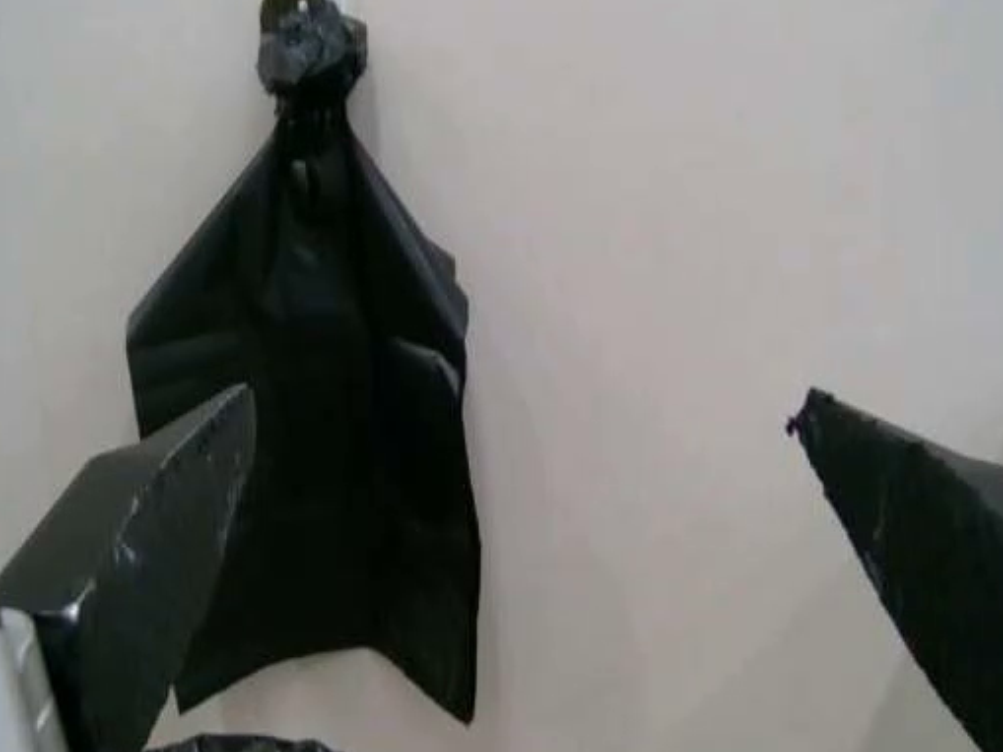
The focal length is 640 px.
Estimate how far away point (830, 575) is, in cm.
56.0
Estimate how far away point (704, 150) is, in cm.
49.7
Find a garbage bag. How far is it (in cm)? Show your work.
Position in the image: (308, 292)
Endpoints: (129, 365), (464, 346)
Apparent size = √((464 - 129)² + (365 - 346)²) = 336 px
True size ≈ 24.9 cm
Depth = focal length · true size / apparent size = 640 · 24.9 / 336 = 47.4 cm
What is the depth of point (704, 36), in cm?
48.1
